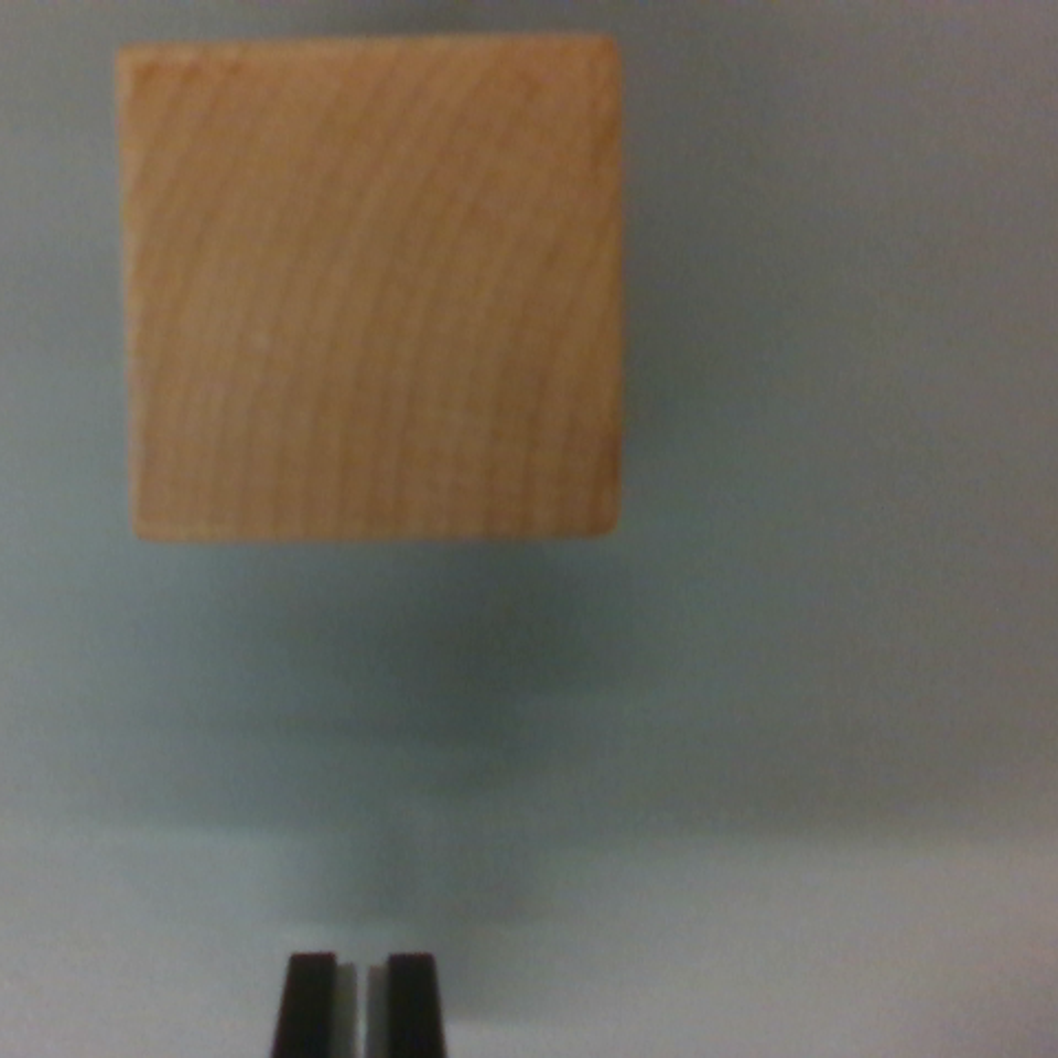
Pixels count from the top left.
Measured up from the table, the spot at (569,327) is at 4.4 cm.
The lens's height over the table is 16.2 cm.
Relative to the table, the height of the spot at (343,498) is 4.3 cm.
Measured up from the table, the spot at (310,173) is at 4.4 cm.
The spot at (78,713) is 0.0 cm above the table.
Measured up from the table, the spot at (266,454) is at 4.3 cm.
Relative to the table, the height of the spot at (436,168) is 4.4 cm.
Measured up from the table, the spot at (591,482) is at 4.4 cm.
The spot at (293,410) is 4.4 cm above the table.
